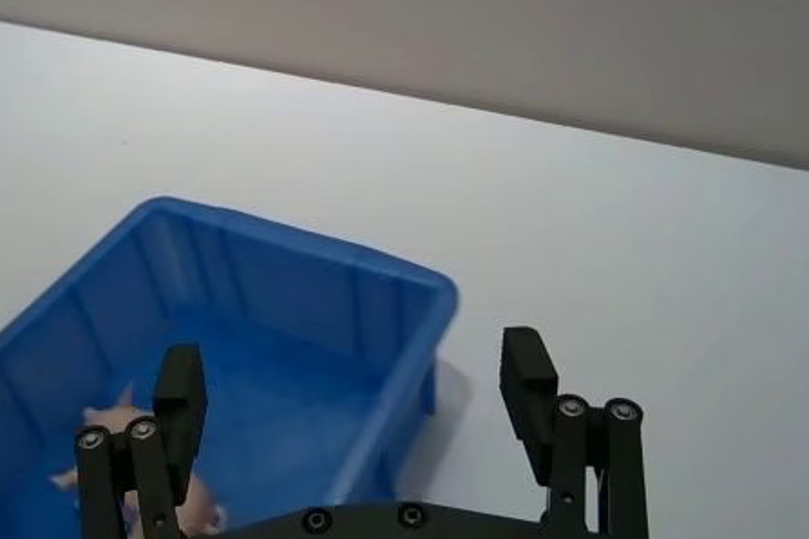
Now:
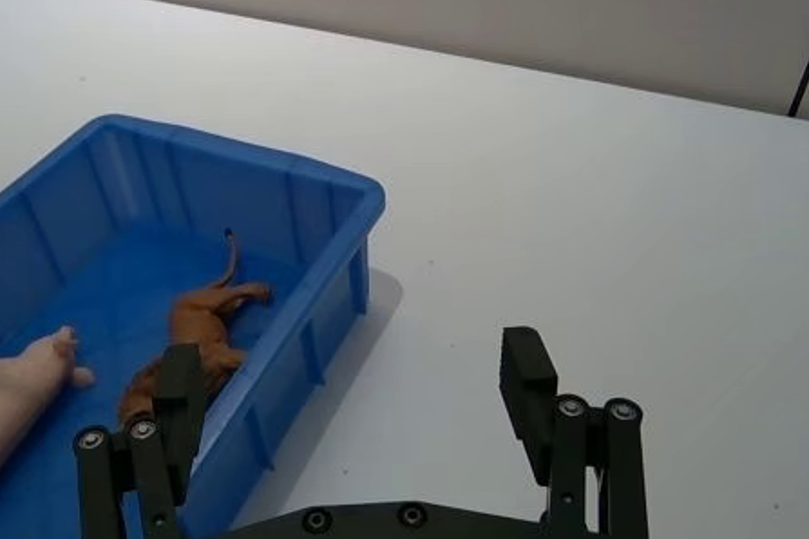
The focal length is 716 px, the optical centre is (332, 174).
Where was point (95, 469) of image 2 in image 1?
on the gripper
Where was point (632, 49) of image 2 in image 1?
[700, 111]
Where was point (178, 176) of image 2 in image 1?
[232, 263]
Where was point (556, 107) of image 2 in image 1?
[621, 173]
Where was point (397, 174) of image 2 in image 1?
[457, 250]
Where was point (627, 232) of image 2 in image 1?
[711, 317]
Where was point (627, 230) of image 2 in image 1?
[711, 315]
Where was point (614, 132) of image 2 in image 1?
[686, 202]
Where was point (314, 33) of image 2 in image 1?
[359, 92]
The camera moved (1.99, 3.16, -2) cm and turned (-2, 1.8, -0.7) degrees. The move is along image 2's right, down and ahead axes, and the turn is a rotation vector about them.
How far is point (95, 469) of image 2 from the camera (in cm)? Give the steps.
Match in image 1: it moves with the camera, so can't triangulate
Depth by eye ≈ 14.2 cm
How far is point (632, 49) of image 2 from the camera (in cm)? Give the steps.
Match in image 1: (700, 111)
Lens distortion: small
With the camera's turn undone = (700, 111) rotated by (2, -1.8, 0.7) degrees = (674, 91)
Disparity in x = 674 - 632 = 42 px
Pixels from centre = 674 - 332 = 342 px
Depth = (focal length · move right - pixels from centre · move ahead) / disparity = (716 · 1.99 - 342 · (-2)) / 42 = (1424.84 - (-684)) / 42 = 2108.84 / 42 = 50.2 cm
